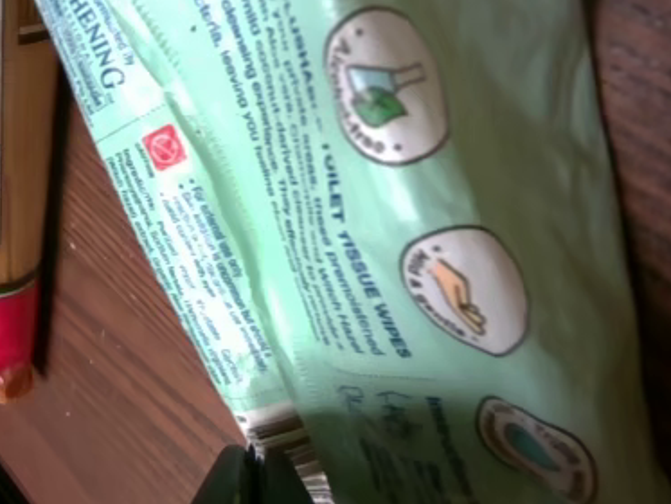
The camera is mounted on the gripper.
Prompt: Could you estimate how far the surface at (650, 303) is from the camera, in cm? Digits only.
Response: 7.3

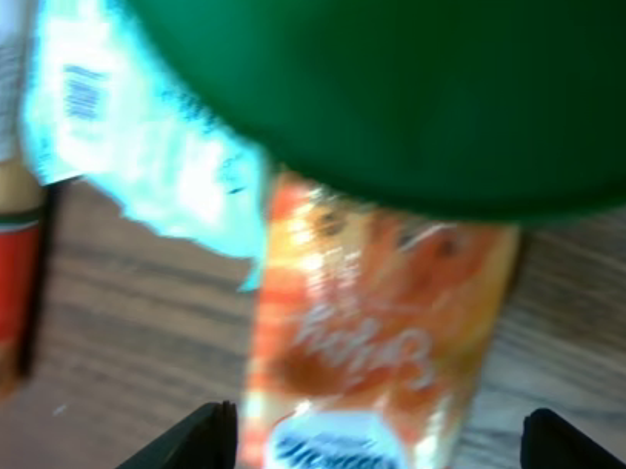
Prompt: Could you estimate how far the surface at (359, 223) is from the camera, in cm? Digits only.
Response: 9.6

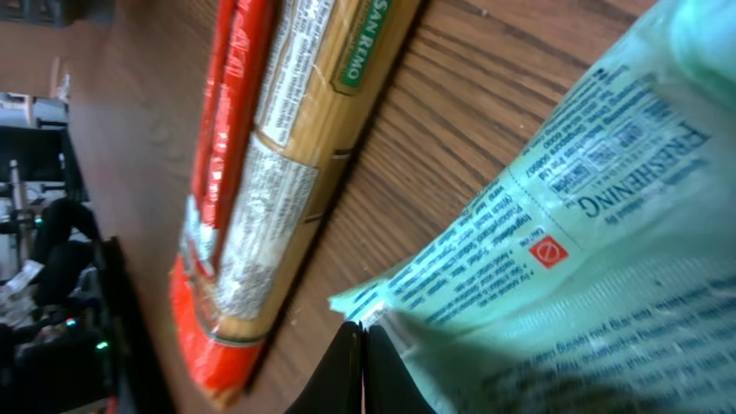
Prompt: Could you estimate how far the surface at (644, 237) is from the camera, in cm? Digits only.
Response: 6.0

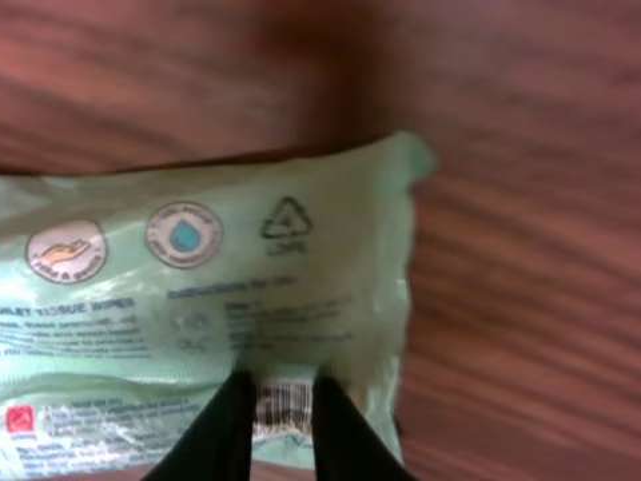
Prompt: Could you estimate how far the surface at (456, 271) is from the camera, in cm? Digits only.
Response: 9.9

